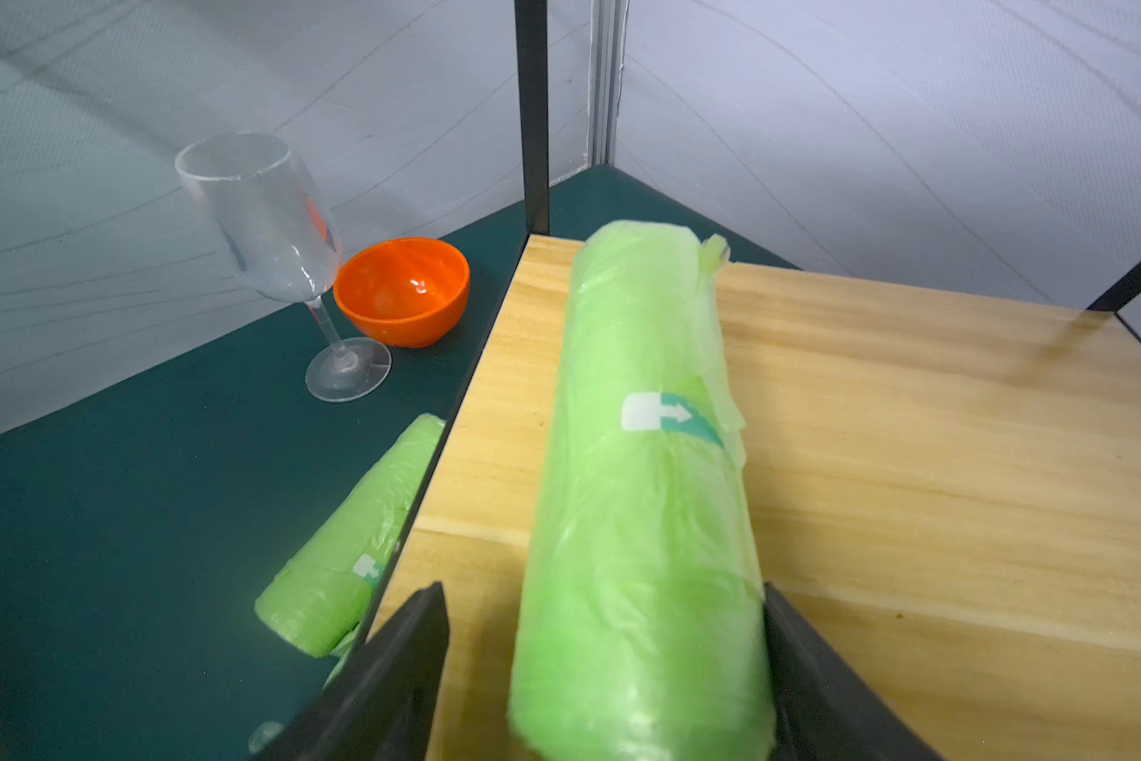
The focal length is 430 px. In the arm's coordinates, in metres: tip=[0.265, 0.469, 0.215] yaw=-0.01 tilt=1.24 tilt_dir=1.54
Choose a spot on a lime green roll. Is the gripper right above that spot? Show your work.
Lime green roll: pixel (639, 475)
Spot straight below the gripper: (587, 615)
Gap right in the picture ≈ 0.009 m
Gap up in the picture ≈ 0.016 m
Picture right, in the arm's axes = (cos(yaw), sin(yaw)) = (cos(-0.01), sin(-0.01)) = (1.000, -0.010)
Picture up, in the arm's axes = (-sin(yaw), cos(yaw)) = (0.010, 1.000)
Move = gap right × picture right + gap up × picture up = 0.009 × (1.000, -0.010) + 0.016 × (0.010, 1.000) = (0.009, 0.016) m
New position = tip + move = (0.265, 0.469) + (0.009, 0.016) = (0.274, 0.485) m
Length of the move = √(0.009² + 0.016²) = 0.018 m
Lined up (within 0.02 m)? 0.018 < 0.02, so yes
